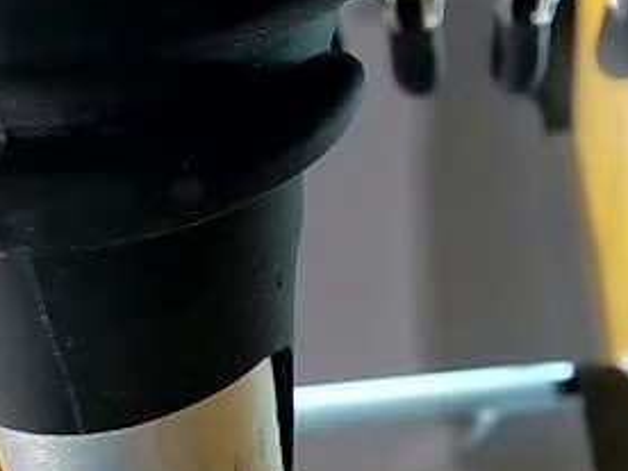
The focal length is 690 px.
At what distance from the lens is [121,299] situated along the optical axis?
0.237 ft

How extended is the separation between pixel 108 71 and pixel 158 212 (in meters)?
0.01

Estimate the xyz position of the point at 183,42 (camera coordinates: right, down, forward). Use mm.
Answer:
(-11, -16, 58)

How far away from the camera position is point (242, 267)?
0.08 m

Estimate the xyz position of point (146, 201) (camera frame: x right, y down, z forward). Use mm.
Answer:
(-14, -3, 61)

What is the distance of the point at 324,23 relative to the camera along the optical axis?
0.225 ft

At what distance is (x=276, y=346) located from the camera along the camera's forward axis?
91 millimetres

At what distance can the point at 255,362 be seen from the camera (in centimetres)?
8.7

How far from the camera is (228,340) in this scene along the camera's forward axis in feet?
0.27

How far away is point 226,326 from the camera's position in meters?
0.08

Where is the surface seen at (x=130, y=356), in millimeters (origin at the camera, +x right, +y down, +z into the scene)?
(-19, 12, 77)

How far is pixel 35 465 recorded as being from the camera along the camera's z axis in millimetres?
87

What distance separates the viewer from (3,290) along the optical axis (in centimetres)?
7.1
